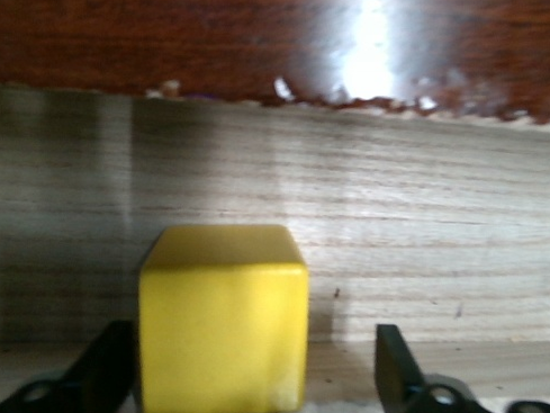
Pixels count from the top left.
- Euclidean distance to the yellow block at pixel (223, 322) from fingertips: 4.5 cm.
